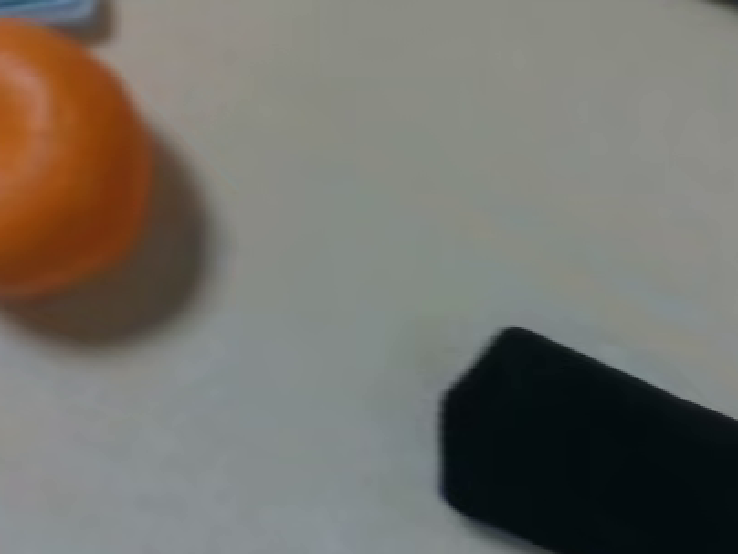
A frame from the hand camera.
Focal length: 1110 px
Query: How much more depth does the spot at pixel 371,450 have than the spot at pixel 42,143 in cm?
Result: 5.5 cm
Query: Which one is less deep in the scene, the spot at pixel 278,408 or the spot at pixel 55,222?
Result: the spot at pixel 55,222
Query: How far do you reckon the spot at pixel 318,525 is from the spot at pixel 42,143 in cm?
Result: 13.7 cm
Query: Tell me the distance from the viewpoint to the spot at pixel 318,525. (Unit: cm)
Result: 33.4 cm
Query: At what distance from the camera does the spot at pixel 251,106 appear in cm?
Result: 35.1 cm
